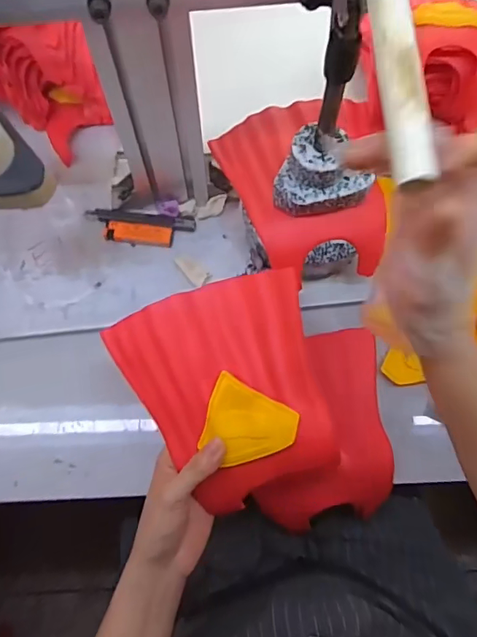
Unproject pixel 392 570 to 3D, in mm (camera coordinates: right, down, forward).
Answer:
(161, 264, 494)

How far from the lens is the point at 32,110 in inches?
23.84

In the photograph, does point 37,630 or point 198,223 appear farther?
point 37,630

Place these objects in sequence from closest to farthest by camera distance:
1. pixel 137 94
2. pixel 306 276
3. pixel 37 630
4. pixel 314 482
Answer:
pixel 137 94, pixel 314 482, pixel 306 276, pixel 37 630

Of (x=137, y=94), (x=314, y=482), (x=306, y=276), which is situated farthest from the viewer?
(x=306, y=276)

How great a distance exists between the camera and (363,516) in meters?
0.501

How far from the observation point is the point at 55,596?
3.789ft

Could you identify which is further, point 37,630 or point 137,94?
point 37,630

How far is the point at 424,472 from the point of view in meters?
0.486

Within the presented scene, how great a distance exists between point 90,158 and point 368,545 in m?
0.581

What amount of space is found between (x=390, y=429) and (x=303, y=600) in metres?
0.192

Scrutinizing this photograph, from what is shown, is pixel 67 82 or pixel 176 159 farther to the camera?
pixel 67 82

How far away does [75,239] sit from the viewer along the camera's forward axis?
0.569 m

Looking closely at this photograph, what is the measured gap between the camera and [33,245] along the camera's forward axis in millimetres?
568

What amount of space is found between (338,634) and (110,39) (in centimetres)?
52.9

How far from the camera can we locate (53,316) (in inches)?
20.98

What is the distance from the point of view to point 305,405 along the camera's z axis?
0.398 m

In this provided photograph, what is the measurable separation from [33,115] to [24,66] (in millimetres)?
57

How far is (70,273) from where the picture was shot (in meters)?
0.554

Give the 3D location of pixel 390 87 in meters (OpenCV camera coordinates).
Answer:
(0.073, -0.111, 0.227)

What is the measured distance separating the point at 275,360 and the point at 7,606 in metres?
1.117

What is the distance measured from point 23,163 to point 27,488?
322 millimetres

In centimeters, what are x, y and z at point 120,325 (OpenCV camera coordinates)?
(-10.4, 0.6, 41.4)
